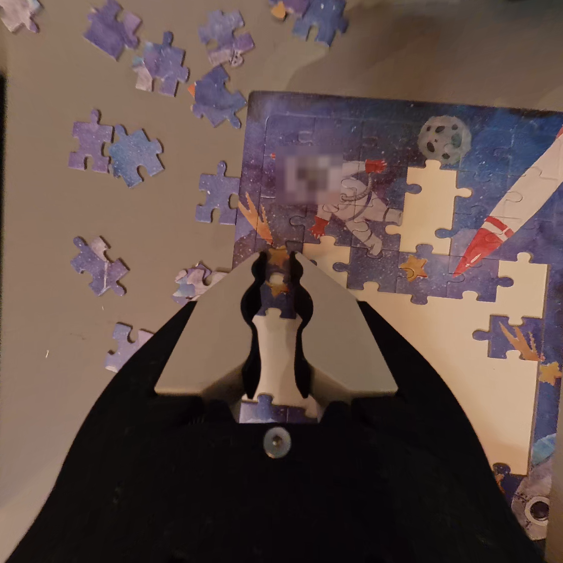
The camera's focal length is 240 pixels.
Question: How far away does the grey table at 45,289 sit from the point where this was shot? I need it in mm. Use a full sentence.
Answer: In camera coordinates, the grey table at 45,289 has a depth of 162 mm.

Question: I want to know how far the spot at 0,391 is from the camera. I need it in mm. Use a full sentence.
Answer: Along the camera's viewing axis, the spot at 0,391 is 162 mm out.

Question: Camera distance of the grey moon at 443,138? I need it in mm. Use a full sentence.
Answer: The grey moon at 443,138 appears at a camera distance of 153 mm.

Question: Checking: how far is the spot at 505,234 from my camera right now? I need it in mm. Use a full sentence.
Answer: Along the camera's viewing axis, the spot at 505,234 is 151 mm out.

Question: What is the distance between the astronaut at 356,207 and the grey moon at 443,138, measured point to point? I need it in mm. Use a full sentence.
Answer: The Euclidean distance from the astronaut at 356,207 to the grey moon at 443,138 measures 70 mm.

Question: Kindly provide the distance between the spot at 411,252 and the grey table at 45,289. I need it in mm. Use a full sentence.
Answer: The actual distance between the spot at 411,252 and the grey table at 45,289 is close to 247 mm.

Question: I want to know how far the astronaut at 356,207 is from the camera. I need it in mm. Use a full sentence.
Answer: Looking through the camera, the astronaut at 356,207 is about 155 mm away.

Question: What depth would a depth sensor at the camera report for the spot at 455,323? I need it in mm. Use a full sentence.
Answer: The distance between the camera and the spot at 455,323 comes out to 153 mm.

